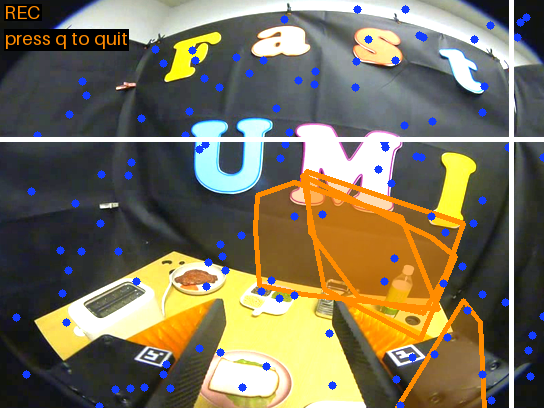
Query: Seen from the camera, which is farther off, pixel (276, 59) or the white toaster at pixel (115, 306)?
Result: pixel (276, 59)
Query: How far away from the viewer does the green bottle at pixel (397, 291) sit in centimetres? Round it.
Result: approximately 48 cm
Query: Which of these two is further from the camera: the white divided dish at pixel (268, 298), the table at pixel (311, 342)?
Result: the white divided dish
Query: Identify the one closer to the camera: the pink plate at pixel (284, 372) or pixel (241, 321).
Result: the pink plate at pixel (284, 372)
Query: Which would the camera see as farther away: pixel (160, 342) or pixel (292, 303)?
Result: pixel (292, 303)
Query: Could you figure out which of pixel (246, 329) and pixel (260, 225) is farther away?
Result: pixel (260, 225)
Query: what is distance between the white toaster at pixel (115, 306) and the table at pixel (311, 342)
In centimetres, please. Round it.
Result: approximately 48 cm
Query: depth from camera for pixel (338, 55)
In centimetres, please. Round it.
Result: approximately 61 cm
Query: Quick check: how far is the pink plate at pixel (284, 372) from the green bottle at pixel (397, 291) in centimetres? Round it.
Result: approximately 38 cm
